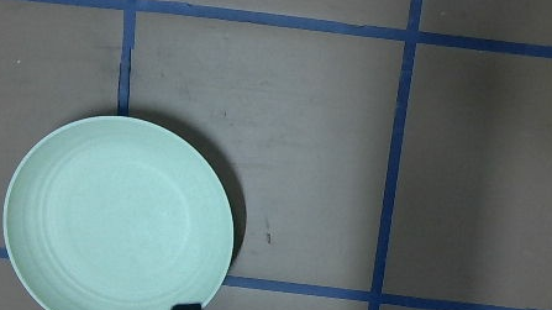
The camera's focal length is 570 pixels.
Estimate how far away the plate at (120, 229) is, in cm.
50.3
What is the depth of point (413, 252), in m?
0.514
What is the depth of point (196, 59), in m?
0.491
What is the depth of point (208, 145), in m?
0.502
